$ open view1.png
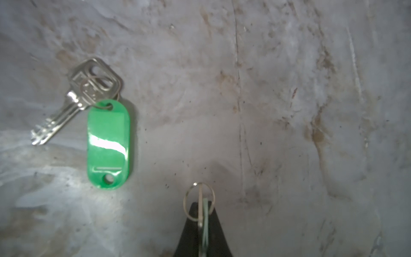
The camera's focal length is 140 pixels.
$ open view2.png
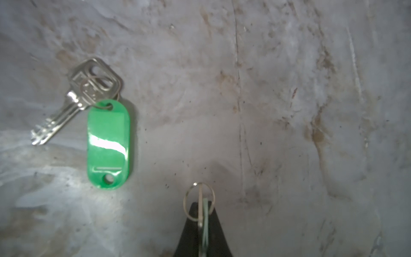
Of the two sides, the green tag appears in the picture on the left.
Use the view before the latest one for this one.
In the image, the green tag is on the left.
